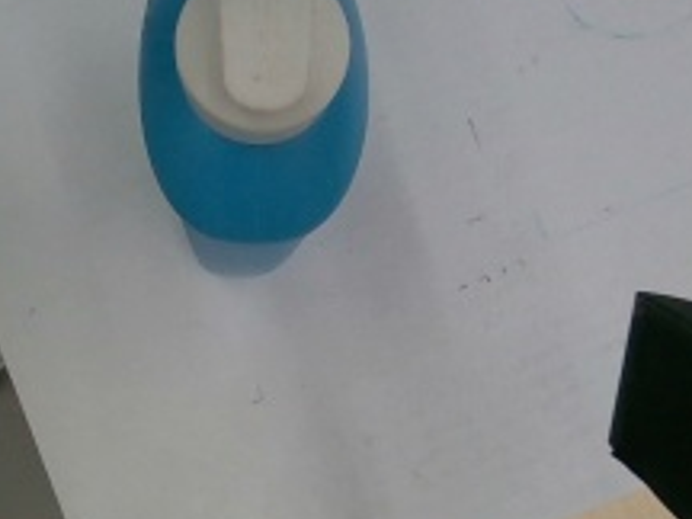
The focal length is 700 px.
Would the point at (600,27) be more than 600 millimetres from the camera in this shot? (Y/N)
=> N.
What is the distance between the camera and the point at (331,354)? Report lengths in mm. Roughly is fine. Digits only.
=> 320
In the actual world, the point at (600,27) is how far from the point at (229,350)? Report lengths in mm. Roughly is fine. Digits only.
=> 231
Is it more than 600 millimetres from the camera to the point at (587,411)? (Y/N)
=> N.
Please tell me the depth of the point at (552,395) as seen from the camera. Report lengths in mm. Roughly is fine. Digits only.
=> 338
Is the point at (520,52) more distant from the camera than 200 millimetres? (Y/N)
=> Y.
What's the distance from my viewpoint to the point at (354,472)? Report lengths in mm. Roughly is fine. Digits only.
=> 319
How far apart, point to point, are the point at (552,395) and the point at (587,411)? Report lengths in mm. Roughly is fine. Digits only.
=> 18
